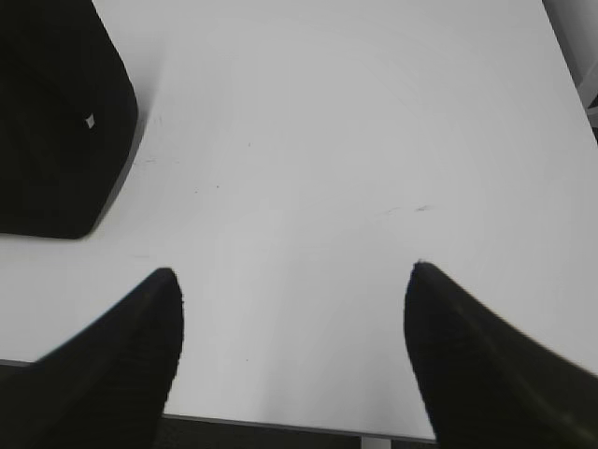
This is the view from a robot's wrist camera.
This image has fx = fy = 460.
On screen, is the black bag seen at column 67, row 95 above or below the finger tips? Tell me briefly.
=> The black bag seen at column 67, row 95 appears above the finger tips in the photo.
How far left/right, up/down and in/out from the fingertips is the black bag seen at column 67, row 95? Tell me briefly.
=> Head 168 millimetres to the left, 5 millimetres up and 258 millimetres forward.
